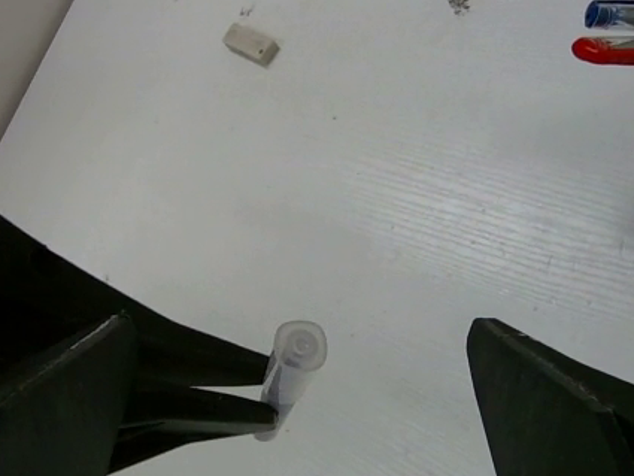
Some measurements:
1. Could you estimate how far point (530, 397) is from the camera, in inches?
The depth is 4.2 inches.
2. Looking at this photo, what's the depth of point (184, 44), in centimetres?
It's 55.3 centimetres away.
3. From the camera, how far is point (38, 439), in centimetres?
It's roughly 9.5 centimetres from the lens.
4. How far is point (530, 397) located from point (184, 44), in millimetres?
My estimate is 520 millimetres.
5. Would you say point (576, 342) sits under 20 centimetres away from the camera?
No.
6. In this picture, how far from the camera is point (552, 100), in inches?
The depth is 14.2 inches.
